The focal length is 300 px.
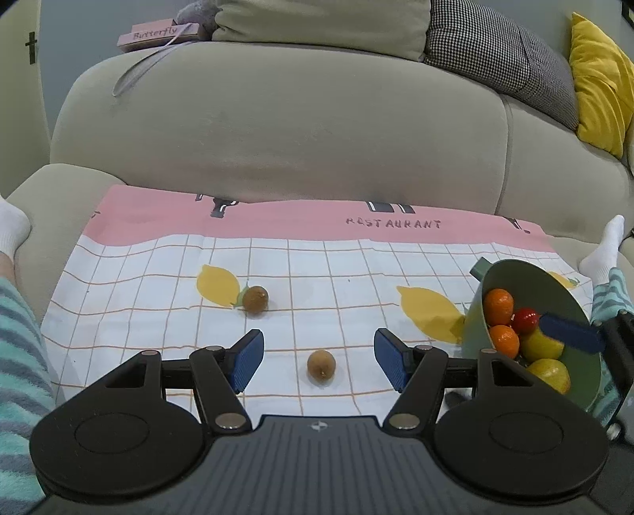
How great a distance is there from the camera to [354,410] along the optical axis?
0.769 feet

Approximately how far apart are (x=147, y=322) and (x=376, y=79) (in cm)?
50.1

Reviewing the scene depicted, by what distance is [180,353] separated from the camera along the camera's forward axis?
25.1 cm

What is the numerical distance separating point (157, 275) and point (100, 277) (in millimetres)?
99

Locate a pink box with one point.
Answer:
[158, 33]

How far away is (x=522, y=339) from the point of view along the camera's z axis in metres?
0.278

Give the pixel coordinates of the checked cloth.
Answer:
[317, 277]

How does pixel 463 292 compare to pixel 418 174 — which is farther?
pixel 418 174

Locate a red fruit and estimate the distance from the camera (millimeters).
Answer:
(525,320), 269 millimeters

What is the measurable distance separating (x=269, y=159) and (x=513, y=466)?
0.489 meters

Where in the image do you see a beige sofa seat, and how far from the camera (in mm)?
[277, 131], 444 mm

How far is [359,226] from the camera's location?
0.431m

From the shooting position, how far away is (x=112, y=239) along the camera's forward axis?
0.360 meters

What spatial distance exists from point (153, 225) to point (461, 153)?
0.552 m

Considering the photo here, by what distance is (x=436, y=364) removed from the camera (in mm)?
87

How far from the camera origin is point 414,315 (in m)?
0.316

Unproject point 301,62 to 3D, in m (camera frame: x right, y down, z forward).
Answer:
(-0.029, -0.342, 0.412)

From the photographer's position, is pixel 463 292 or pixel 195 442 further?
pixel 463 292

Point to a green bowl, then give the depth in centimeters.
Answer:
[555, 293], 28.3 centimeters

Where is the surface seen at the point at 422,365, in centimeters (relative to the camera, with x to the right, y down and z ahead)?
(3.3, 3.2, 8.7)

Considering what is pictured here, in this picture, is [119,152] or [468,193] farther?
[468,193]

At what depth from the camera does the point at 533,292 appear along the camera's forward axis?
11.86 inches

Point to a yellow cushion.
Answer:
[598, 79]
